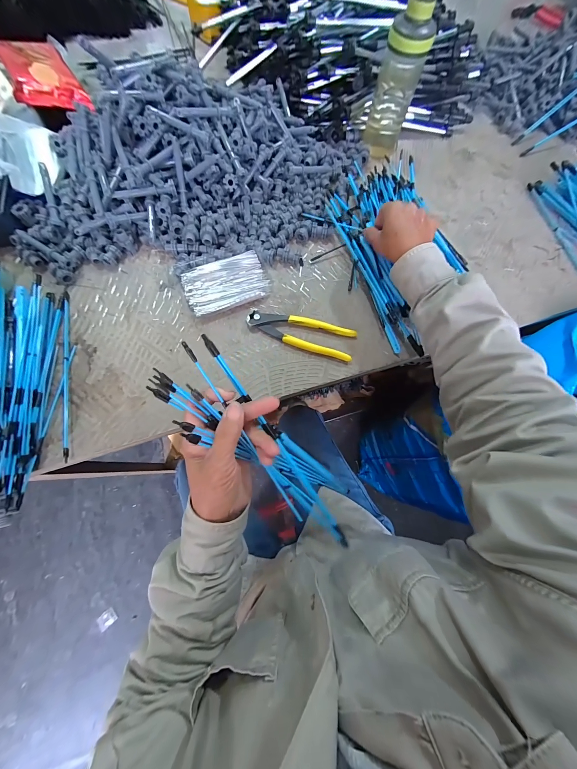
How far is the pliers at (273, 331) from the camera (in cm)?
40.7
